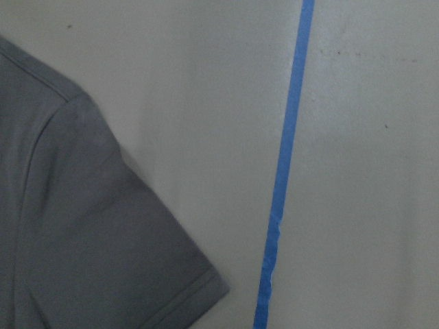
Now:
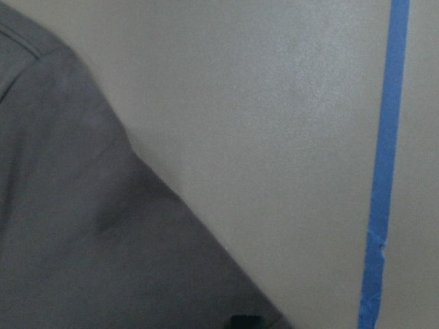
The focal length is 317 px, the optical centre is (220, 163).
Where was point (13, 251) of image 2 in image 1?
[49, 222]
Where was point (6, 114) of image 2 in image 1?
[46, 136]
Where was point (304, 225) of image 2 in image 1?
[230, 209]
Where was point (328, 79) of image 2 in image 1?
[250, 115]
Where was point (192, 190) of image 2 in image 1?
[160, 186]
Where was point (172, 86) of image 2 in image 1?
[150, 118]
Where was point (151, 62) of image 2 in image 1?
[138, 103]
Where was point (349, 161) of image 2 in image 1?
[261, 168]
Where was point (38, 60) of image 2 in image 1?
[67, 102]
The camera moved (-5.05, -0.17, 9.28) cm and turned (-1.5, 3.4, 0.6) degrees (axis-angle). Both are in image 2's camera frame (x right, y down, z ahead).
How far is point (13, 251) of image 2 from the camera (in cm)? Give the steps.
Same point in image 1: (49, 222)
Lens distortion: small
Without the rotation = (49, 222) rotated by (1.5, -3.4, -0.6) degrees = (25, 217)
Shift in y = 217 - 251 = -34 px
Pixels from centre = 217 - 163 = 54 px
Depth = (focal length · move down - pixels from centre · move ahead) / shift = (317 · (-0.17) - 54 · 9.28) / (-34) = (-53.89 - 501.12) / (-34) = -555.01 / (-34) = 16.3 cm
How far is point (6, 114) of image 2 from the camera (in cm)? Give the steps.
Same point in image 1: (46, 136)
Lens distortion: small
Without the rotation = (46, 136) rotated by (1.5, -3.4, -0.6) degrees = (20, 129)
Shift in y = 129 - 114 = 15 px
Pixels from centre = 129 - 163 = -34 px
Depth = (focal length · move down - pixels from centre · move ahead) / shift = (317 · (-0.17) - (-34) · 9.28) / 15 = (-53.89 - (-315.52)) / 15 = 261.63 / 15 = 17.4 cm
